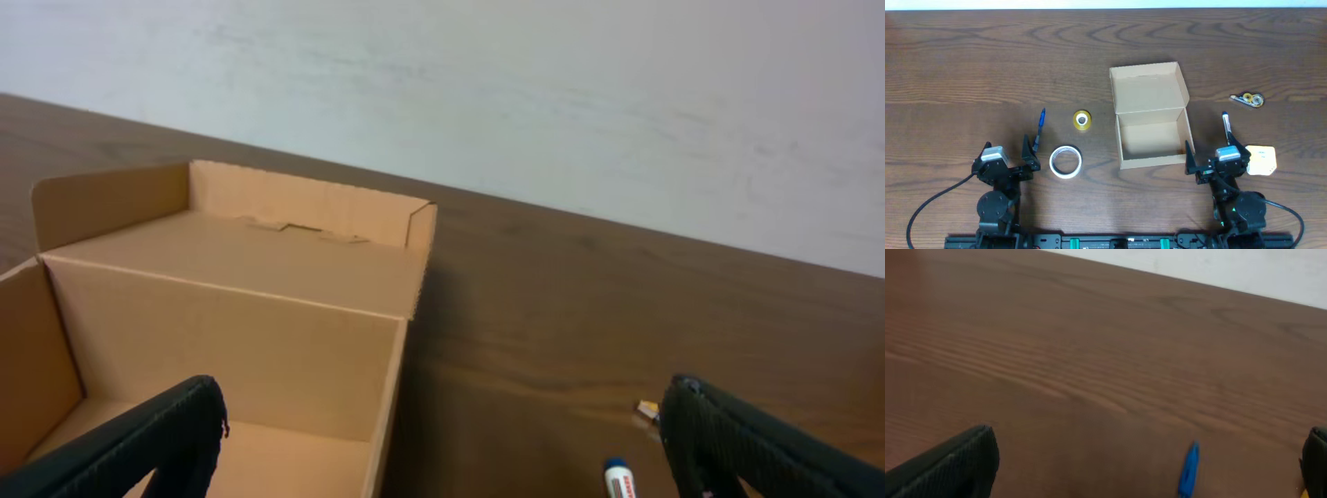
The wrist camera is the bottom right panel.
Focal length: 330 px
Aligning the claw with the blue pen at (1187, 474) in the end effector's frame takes 3.4 cm right and 15.7 cm down.
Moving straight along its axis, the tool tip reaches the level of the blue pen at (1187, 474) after 12.0 cm.
